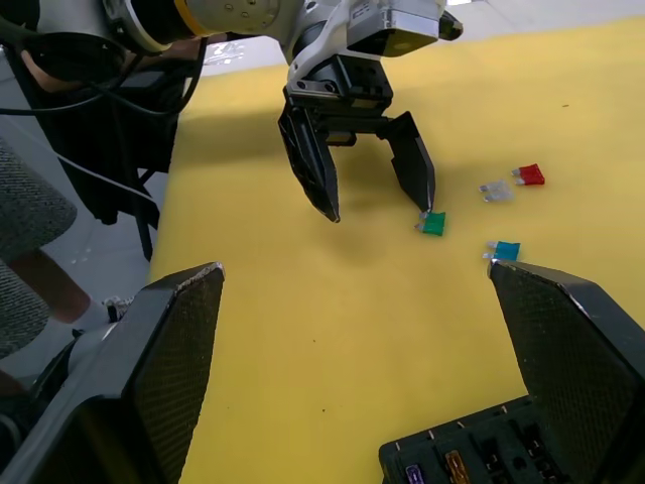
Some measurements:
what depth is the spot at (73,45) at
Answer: Approximately 28.3cm.
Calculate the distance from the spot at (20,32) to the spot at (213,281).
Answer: About 29.9cm, straight-line.
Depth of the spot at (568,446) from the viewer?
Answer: It's roughly 7.2cm from the lens.
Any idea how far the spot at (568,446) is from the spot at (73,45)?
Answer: Best guess: 35.7cm.
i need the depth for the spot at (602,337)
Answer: Roughly 6.3cm.
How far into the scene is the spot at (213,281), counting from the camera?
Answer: 9.5cm from the camera.
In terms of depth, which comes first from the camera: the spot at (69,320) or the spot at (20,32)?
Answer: The nearer one is the spot at (20,32).
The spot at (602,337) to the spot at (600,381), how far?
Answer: approx 0.7cm
